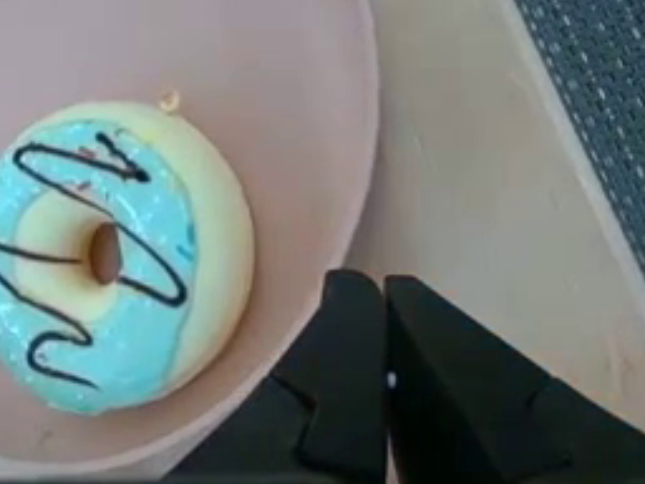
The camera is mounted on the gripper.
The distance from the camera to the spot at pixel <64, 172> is 0.21 metres.
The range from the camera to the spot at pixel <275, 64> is 0.22 metres.
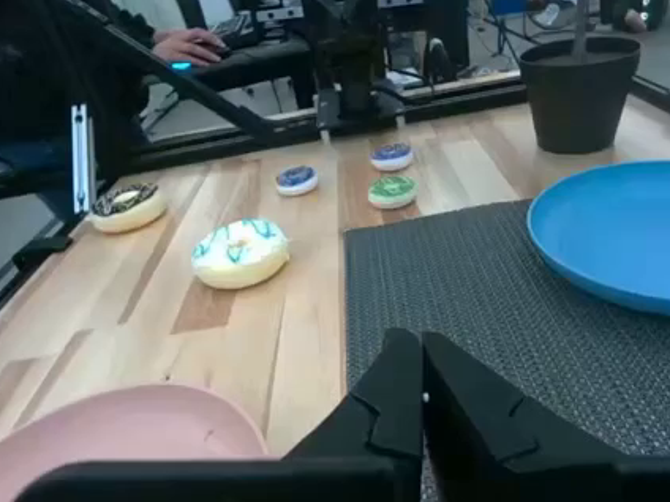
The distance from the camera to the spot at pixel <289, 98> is 1.24 metres.
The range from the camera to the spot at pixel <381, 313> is 0.37 metres.
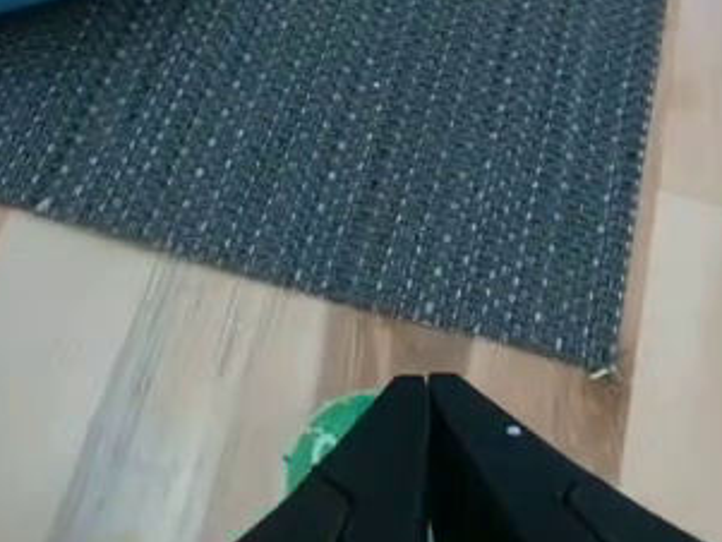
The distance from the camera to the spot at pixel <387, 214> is 0.21 metres.
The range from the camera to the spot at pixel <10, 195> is 0.20 metres.
